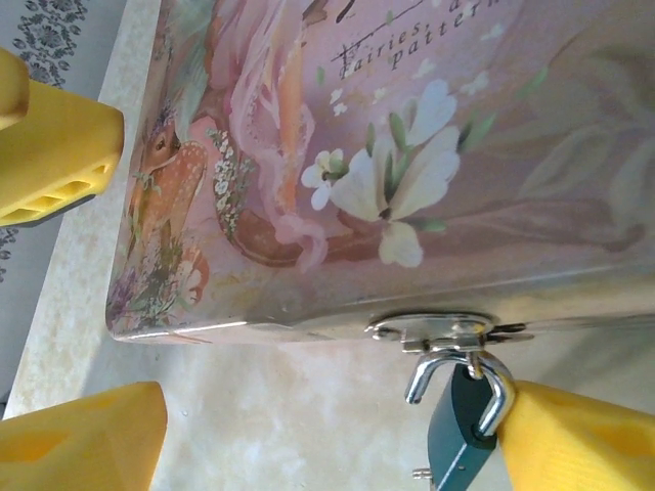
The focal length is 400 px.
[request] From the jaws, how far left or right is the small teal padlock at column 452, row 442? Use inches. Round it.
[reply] Right: 1 in
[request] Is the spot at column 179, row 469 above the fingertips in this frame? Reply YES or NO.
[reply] NO
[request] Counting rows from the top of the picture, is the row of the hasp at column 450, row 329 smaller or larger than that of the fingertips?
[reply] Smaller
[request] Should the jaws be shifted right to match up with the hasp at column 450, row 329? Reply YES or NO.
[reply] YES
